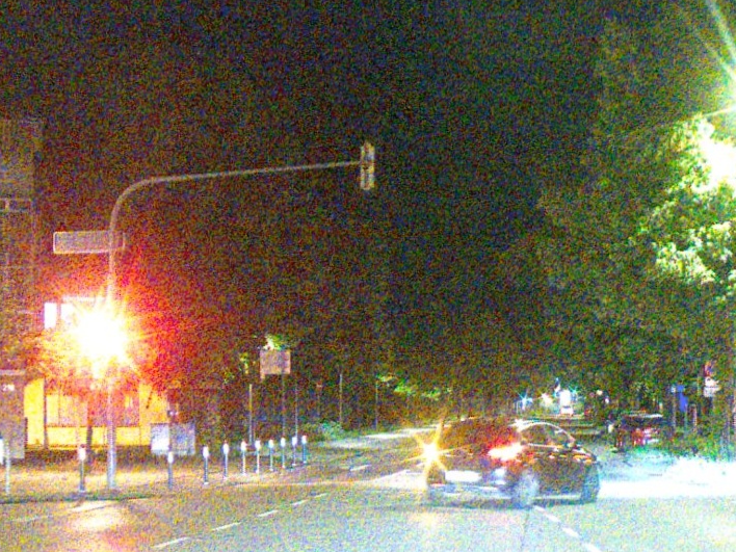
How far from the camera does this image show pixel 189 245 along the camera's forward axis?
59.7 meters

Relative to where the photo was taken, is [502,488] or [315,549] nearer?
[315,549]

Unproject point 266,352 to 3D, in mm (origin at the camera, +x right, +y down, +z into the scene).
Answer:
(-3346, 2444, 56192)

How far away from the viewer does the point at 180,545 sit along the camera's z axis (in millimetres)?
19018

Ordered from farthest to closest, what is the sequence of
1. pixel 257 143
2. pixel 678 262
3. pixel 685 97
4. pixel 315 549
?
1. pixel 257 143
2. pixel 685 97
3. pixel 678 262
4. pixel 315 549

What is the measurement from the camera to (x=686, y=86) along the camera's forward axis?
4216 cm

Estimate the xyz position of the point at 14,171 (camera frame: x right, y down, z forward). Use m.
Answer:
(-11.00, -3.09, 54.32)

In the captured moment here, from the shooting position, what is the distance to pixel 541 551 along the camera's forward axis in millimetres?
18750

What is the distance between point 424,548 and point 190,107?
147 ft

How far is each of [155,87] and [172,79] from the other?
78cm

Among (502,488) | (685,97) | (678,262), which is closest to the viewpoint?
(502,488)

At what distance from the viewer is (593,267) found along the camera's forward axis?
44417mm

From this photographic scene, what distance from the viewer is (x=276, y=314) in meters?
60.6

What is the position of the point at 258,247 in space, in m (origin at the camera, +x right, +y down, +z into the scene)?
(-3.74, -0.90, 58.57)

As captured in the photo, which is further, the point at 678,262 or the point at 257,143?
the point at 257,143

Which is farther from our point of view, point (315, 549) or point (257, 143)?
point (257, 143)

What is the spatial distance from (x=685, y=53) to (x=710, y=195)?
558 cm

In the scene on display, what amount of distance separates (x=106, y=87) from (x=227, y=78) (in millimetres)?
9774

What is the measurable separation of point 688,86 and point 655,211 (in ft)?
16.0

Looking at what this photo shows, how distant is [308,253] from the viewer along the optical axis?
61454 mm

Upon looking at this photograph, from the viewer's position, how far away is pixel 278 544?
19.4m

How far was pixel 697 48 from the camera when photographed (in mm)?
42041

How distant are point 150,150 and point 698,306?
1018 inches
